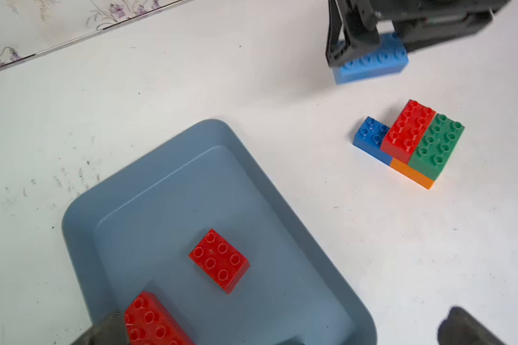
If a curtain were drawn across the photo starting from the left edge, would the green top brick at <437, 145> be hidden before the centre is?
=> No.
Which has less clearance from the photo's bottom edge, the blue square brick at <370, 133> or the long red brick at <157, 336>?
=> The long red brick.
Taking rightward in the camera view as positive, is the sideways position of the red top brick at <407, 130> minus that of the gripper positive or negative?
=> Positive.
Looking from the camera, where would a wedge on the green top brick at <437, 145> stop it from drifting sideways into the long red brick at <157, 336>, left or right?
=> Left.
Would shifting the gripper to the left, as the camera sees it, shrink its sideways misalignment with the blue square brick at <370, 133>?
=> No.
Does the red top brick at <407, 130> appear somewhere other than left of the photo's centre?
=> Yes.
